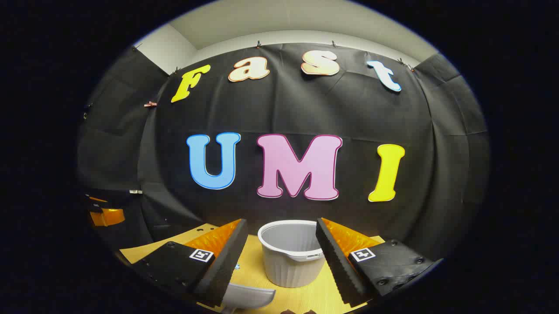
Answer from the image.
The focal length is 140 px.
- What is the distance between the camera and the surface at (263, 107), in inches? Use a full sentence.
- The surface at (263, 107) lies at roughly 21.7 inches from the camera.
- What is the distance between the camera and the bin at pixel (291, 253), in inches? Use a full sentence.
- The bin at pixel (291, 253) lies at roughly 8.9 inches from the camera.
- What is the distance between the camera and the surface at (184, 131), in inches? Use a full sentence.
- The surface at (184, 131) lies at roughly 24.1 inches from the camera.
